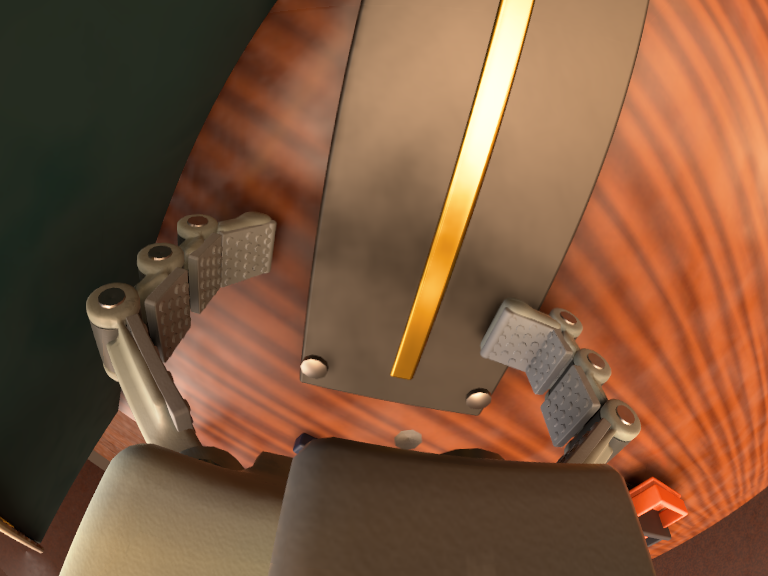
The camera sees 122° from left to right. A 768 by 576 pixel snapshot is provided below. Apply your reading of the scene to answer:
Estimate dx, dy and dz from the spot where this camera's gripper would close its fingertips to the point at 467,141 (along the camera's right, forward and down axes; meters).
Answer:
(0.025, -0.047, -0.034)

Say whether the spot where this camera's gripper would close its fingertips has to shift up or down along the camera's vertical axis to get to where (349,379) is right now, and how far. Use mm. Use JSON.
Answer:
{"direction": "down", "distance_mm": 52}

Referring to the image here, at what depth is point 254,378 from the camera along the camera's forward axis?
181 millimetres

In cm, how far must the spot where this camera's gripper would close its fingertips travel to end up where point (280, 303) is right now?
5.0

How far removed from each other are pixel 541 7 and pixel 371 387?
0.162 meters

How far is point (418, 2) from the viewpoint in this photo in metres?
0.082

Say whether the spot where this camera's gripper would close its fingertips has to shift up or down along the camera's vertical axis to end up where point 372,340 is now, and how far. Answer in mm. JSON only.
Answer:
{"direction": "down", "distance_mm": 32}

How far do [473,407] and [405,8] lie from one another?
0.160m

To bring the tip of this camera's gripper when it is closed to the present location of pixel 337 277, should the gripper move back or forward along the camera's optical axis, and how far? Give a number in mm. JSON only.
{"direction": "back", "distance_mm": 18}

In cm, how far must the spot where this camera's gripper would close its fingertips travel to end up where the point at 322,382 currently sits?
6.3

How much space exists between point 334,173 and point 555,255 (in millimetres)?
82

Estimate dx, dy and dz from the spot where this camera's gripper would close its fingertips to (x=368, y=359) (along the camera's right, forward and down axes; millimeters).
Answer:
(-7, 2, 41)

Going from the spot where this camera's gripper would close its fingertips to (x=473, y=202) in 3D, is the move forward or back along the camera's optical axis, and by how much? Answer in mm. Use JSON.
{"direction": "back", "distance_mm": 37}

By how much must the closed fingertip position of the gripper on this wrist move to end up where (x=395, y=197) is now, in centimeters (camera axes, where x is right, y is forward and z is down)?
(0.3, -3.5, -1.8)

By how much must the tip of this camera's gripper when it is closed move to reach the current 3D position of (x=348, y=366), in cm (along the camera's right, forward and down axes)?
(-1.6, 0.5, 4.5)

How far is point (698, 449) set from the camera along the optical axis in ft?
0.687

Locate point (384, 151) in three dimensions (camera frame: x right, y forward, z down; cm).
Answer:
(0.0, 10.7, -4.2)

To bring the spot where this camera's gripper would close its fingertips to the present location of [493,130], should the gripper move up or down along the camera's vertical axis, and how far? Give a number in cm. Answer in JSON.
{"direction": "up", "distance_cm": 3.7}

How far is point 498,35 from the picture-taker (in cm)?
8.4

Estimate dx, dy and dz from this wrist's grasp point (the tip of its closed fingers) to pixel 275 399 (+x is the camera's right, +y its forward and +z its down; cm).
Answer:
(-6.1, 3.9, 7.3)
